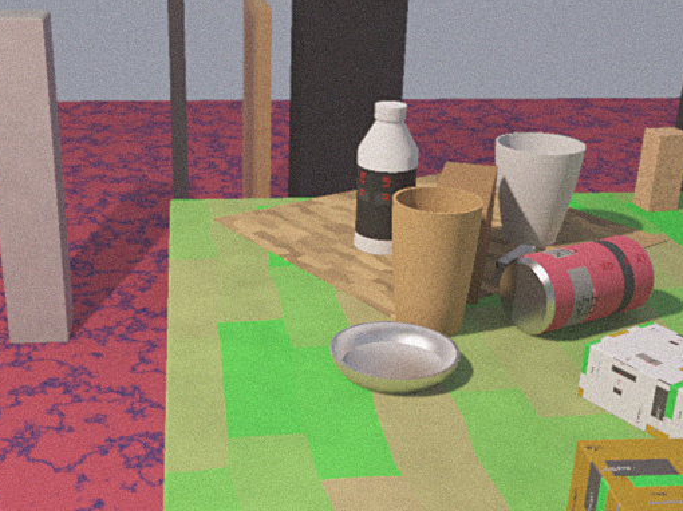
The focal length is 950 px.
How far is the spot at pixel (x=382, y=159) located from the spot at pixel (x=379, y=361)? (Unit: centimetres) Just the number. 25.5
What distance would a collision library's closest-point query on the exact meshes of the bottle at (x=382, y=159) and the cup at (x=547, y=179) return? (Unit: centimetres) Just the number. 8.5
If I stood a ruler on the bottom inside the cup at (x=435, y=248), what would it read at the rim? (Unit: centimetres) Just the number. 10.8
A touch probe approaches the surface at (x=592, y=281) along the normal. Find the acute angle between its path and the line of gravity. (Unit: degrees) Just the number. 62
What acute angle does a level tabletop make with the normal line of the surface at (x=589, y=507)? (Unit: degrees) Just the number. 0
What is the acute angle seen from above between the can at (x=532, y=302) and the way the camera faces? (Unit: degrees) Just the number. 58
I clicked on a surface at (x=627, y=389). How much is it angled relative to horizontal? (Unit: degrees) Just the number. 90
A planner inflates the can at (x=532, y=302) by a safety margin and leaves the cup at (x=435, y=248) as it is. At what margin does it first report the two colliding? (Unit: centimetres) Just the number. 3.1
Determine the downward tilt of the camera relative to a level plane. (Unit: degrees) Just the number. 21
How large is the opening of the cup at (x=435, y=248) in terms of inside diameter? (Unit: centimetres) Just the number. 6.8
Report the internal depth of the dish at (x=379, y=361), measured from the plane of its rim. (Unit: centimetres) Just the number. 1.4
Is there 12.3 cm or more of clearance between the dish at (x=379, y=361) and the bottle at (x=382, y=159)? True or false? True.
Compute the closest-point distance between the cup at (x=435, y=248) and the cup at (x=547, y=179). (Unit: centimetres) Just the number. 17.4
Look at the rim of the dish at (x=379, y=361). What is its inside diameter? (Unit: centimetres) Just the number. 9.4
